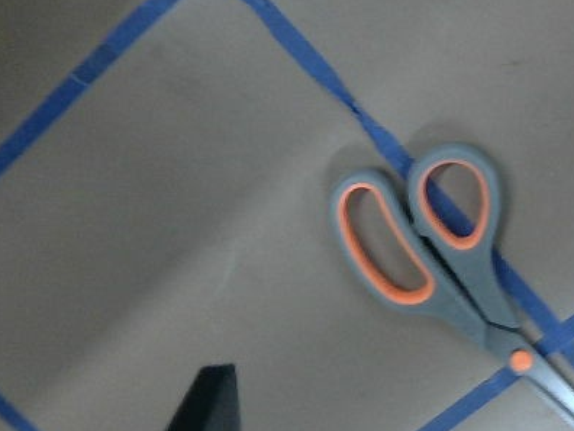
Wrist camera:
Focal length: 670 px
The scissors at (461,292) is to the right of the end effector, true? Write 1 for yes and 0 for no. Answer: 1
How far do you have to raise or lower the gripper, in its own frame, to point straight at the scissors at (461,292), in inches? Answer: The TCP, moving up or down in gripper coordinates to center on the scissors at (461,292), needs to go 1.3 in down.
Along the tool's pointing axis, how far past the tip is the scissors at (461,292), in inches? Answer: The remaining forward travel before the fingers are even with the scissors at (461,292) is 5.9 in.
